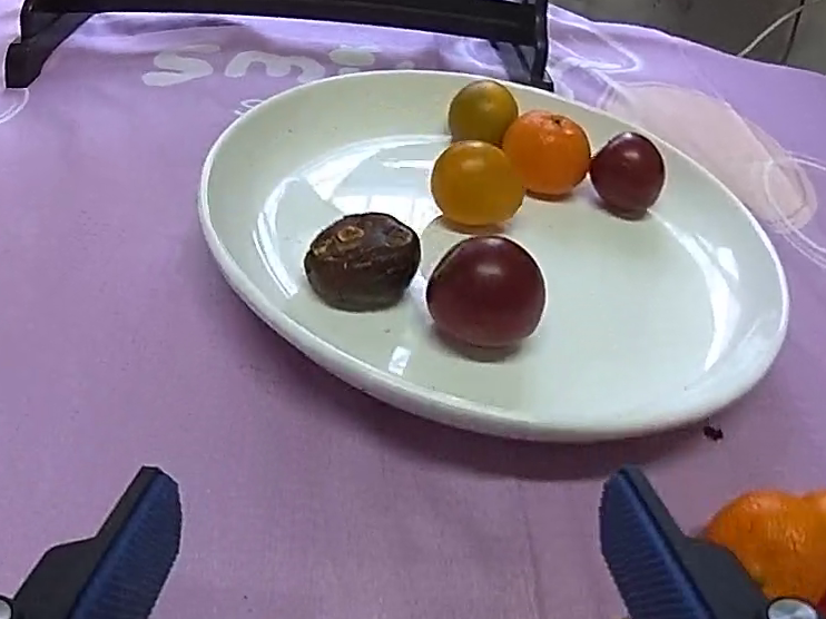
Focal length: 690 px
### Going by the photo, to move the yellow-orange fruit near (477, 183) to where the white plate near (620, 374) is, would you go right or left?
Right.

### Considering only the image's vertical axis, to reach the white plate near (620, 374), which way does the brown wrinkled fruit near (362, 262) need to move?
Down.

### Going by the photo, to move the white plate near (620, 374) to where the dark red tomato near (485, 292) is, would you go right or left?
Left.

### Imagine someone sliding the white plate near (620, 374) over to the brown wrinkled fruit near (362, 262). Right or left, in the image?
Left.

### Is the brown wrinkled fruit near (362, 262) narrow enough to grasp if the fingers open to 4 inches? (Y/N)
Y.

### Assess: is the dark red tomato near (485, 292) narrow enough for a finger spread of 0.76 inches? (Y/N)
N.

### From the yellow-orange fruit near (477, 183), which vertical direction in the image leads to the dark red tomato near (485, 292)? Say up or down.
Down.

